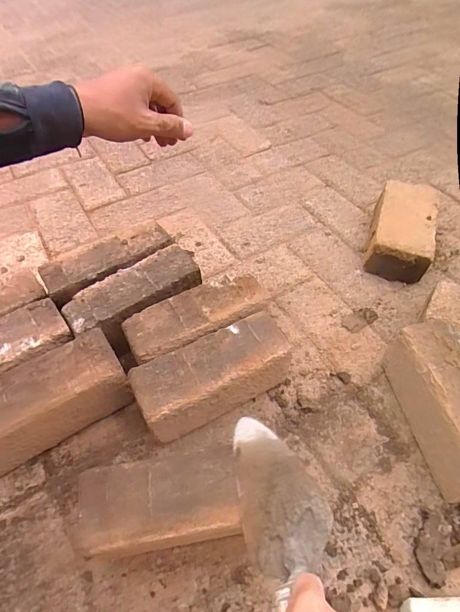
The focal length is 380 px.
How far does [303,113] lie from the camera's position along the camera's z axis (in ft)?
3.81

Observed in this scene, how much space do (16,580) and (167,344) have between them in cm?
32.2

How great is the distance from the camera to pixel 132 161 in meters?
1.00

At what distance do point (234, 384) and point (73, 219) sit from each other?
23.34 inches

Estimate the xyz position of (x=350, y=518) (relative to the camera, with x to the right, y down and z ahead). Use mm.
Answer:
(152, 268, 474)

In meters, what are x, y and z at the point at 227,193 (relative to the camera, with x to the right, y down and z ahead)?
(-0.006, -0.272, 0.910)

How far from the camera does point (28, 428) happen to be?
45.9 cm

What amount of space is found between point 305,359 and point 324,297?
0.459 ft

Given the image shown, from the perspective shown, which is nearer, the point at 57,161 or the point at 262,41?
the point at 57,161

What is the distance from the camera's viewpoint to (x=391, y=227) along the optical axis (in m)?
0.70

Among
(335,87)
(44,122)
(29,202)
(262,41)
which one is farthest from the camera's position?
(262,41)

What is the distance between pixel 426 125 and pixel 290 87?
457 mm

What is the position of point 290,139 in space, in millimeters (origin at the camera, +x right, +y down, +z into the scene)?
(171, -470, 1063)

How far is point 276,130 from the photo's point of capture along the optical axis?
109.6 cm

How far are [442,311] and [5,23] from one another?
249.8 centimetres

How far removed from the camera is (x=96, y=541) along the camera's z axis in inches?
14.51

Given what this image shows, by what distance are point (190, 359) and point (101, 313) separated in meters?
0.16

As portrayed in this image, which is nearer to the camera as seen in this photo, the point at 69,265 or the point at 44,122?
the point at 44,122

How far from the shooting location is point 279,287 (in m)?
0.71

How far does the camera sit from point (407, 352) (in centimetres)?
51.3

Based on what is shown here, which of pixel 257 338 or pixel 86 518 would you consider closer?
pixel 86 518

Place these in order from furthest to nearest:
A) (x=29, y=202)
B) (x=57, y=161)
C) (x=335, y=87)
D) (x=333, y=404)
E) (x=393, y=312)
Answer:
(x=335, y=87)
(x=57, y=161)
(x=29, y=202)
(x=393, y=312)
(x=333, y=404)

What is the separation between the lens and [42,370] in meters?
0.49
